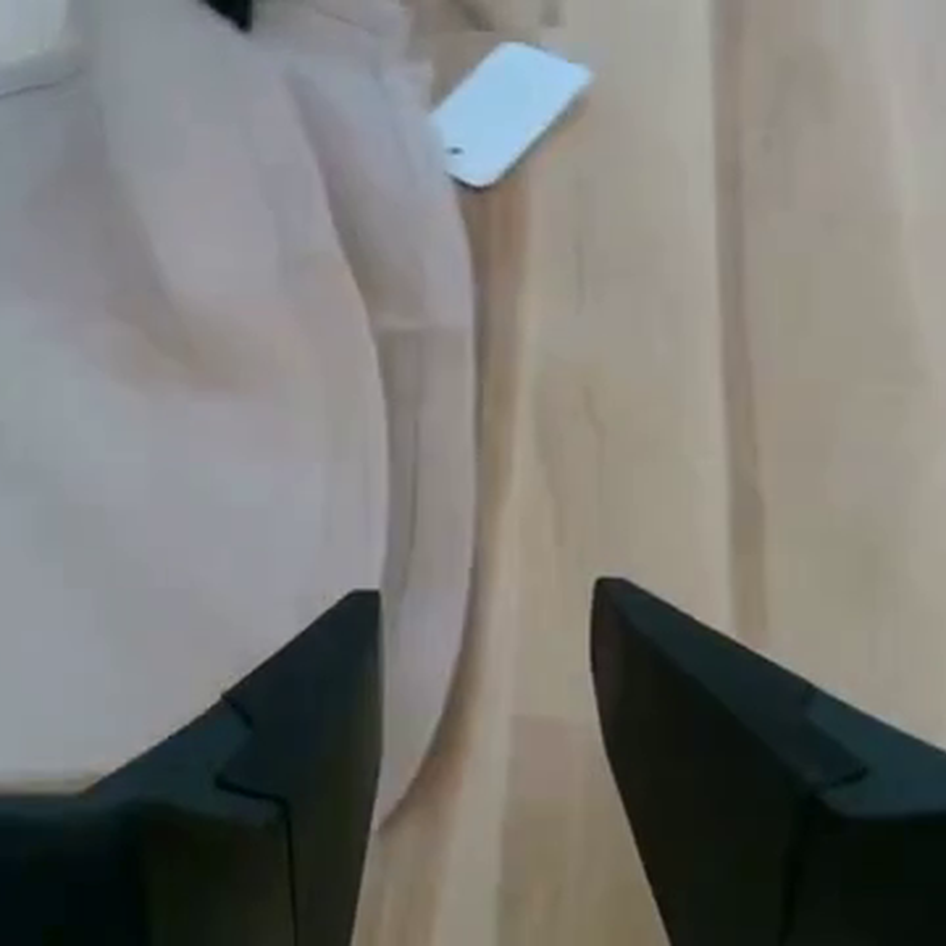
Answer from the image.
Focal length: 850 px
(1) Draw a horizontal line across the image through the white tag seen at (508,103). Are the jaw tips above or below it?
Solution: The jaw tips appear below the white tag seen at (508,103) in the image.
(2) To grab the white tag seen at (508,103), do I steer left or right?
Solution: It's right for the white tag seen at (508,103).
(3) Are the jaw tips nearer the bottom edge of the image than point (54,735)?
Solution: No.
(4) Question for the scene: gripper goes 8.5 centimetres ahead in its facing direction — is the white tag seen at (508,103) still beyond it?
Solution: Yes
